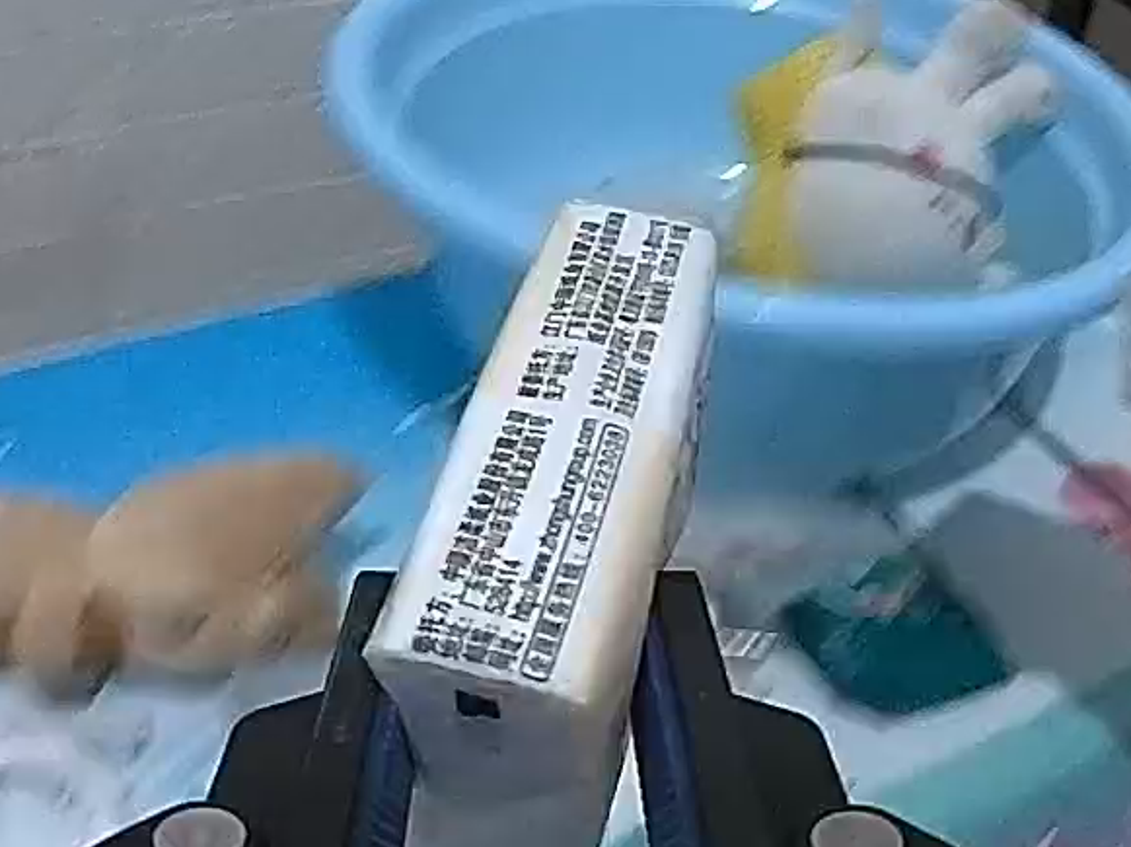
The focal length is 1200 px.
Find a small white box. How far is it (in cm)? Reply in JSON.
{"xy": [503, 645], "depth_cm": 9.8}
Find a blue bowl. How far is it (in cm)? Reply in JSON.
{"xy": [524, 73], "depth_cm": 41.7}
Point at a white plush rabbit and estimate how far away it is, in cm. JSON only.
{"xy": [880, 162], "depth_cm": 33.9}
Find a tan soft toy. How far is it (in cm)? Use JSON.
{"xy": [199, 575], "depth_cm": 24.9}
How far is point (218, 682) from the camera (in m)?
0.27
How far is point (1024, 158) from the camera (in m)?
0.39
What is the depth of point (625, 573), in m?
0.10
